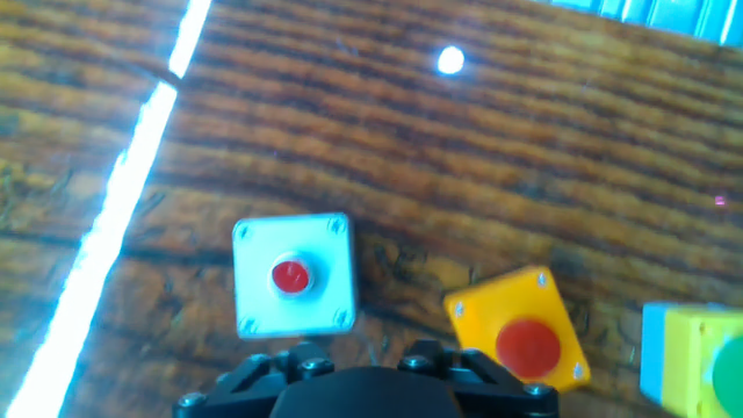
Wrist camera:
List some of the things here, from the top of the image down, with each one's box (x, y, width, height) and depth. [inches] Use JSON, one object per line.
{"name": "white box with red button", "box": [233, 214, 123, 125], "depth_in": 12.6}
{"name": "orange box with red button", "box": [445, 267, 146, 124], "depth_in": 12.9}
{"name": "yellow box with green button", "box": [661, 305, 82, 113], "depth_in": 13.3}

